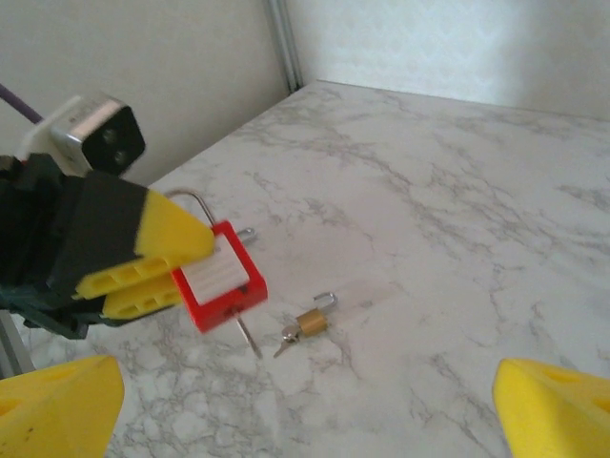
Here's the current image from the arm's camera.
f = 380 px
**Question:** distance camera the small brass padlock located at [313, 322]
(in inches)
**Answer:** about 14.3 inches

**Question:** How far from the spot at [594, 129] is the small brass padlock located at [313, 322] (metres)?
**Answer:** about 0.467 metres

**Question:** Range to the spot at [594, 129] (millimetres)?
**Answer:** about 502 millimetres

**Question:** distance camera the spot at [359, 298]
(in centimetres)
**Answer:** about 38.6 centimetres

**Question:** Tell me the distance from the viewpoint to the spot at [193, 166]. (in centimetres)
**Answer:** about 67.3 centimetres

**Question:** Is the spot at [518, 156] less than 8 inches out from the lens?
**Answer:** no

